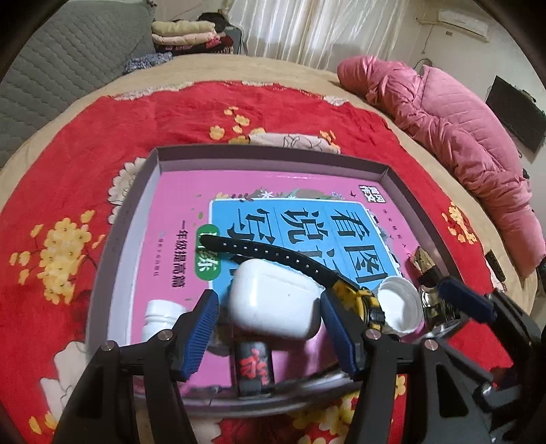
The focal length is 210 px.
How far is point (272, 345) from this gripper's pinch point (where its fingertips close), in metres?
0.034

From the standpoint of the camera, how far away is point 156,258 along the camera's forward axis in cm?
14.2

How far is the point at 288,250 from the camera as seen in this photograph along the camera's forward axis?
139 millimetres

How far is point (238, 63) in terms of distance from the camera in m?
0.779

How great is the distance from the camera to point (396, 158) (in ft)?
1.138

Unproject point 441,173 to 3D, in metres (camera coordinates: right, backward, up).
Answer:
(0.495, -0.437, 0.192)

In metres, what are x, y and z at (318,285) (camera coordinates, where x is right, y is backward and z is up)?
(0.031, -0.132, -0.030)

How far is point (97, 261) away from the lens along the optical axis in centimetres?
12.6

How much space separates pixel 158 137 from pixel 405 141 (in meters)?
0.645

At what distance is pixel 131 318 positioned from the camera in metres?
0.112

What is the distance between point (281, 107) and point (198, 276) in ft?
1.237

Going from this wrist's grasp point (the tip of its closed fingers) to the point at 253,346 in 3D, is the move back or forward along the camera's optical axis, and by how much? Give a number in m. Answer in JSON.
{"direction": "back", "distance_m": 0.022}

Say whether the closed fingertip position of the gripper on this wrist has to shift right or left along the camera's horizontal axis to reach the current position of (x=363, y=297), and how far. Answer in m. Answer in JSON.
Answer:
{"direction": "right", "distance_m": 0.055}

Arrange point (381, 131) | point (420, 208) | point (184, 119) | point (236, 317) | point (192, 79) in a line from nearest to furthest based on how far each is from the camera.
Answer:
point (236, 317) < point (420, 208) < point (184, 119) < point (381, 131) < point (192, 79)

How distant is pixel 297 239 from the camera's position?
0.576 ft

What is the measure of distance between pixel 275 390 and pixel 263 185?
0.184 metres

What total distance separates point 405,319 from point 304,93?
1.884 feet

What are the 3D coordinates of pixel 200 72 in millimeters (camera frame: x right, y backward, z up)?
(-256, -547, 601)

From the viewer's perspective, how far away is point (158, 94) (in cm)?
34.3

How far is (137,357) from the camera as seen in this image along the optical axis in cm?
6.2

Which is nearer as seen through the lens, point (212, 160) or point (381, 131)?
point (212, 160)

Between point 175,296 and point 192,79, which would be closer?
point 175,296

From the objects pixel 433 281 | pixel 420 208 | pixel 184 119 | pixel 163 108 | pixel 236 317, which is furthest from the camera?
pixel 163 108

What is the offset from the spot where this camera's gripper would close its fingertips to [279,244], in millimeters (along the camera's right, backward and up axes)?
(8, -40, 31)

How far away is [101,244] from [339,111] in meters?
0.545

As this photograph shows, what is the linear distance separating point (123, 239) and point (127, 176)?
0.098 metres

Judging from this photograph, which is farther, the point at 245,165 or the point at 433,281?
the point at 245,165
